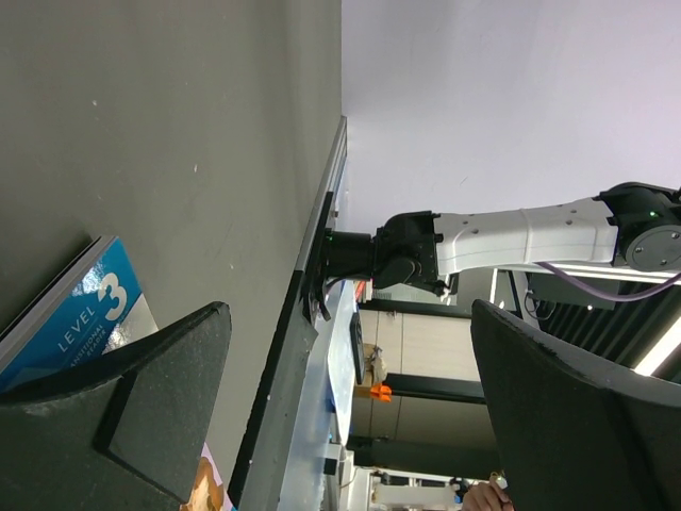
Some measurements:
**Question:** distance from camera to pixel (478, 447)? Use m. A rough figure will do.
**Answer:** About 4.51 meters.

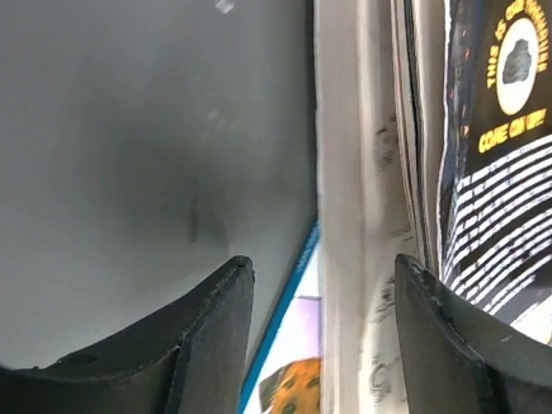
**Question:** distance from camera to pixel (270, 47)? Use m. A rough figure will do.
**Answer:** About 0.14 meters.

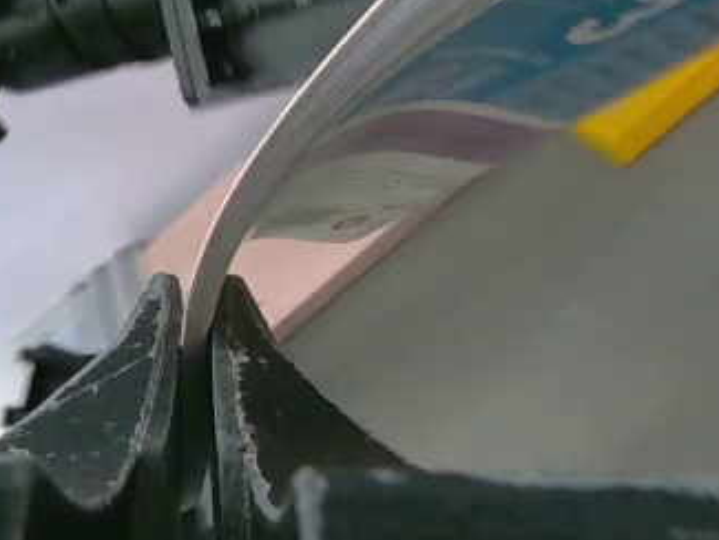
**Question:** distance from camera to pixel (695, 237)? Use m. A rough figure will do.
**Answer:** About 0.53 meters.

